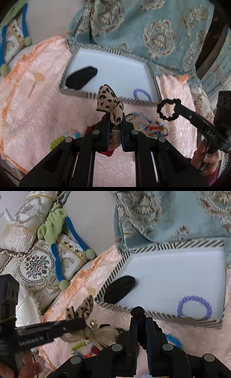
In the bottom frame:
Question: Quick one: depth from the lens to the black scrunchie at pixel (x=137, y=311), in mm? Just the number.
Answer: 126

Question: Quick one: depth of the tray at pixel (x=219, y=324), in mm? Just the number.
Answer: 152

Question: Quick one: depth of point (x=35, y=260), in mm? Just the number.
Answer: 759

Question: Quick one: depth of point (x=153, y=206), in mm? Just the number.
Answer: 395

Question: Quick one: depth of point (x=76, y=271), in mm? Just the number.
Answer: 840

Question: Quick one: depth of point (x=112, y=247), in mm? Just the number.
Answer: 709

